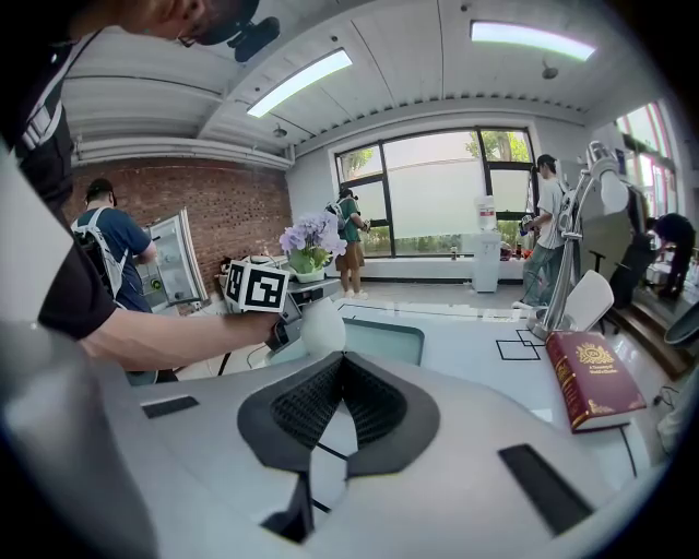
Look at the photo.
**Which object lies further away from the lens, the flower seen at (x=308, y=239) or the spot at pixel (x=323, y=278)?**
spot at pixel (x=323, y=278)

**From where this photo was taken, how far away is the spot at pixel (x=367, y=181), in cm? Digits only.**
280.4

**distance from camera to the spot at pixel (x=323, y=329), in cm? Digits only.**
32.7

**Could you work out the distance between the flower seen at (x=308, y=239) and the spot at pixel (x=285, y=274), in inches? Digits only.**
3.2

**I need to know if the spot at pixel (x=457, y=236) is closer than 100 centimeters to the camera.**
No.

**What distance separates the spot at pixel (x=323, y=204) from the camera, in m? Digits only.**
3.018

